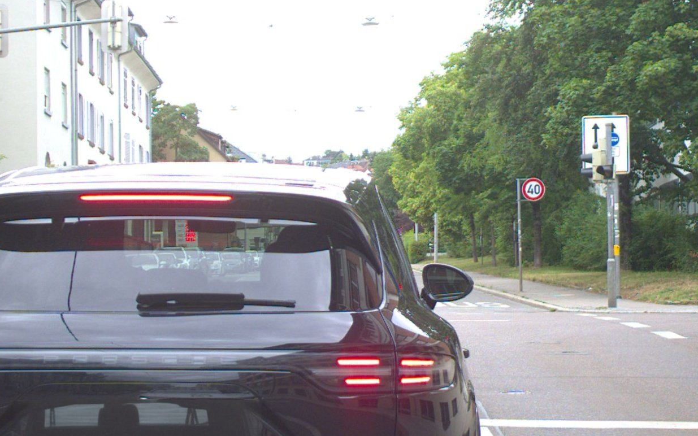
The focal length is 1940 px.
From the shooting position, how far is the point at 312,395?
534cm

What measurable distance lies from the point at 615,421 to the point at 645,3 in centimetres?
3016

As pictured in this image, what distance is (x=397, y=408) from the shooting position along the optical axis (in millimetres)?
5426

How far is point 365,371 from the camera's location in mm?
5333

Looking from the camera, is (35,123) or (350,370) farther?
(35,123)

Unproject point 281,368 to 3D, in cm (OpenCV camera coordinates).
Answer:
(-19, 42, 548)

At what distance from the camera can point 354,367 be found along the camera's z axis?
539cm

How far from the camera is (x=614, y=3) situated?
47.0 m

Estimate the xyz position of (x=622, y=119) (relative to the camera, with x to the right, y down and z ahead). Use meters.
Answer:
(5.88, -2.11, 41.62)

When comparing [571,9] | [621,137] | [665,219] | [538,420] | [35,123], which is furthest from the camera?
[35,123]

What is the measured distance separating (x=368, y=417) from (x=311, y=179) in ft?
4.98

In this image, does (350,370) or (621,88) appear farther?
(621,88)

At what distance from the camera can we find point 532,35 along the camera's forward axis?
55.5 m

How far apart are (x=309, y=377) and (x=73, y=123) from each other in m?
68.4

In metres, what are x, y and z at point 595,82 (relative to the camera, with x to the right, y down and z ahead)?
(5.56, -3.03, 43.55)

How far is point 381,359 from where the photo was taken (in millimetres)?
5416

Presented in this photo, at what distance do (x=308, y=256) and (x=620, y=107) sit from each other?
38.5 meters

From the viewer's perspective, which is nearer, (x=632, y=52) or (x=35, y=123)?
(x=632, y=52)

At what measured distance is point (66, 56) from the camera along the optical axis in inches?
2800

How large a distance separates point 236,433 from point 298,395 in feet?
0.65

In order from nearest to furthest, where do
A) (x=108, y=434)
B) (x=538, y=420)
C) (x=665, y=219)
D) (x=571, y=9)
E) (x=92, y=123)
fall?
(x=108, y=434), (x=538, y=420), (x=571, y=9), (x=665, y=219), (x=92, y=123)

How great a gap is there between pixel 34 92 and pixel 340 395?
64.3 metres

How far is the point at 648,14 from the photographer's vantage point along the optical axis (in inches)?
1712
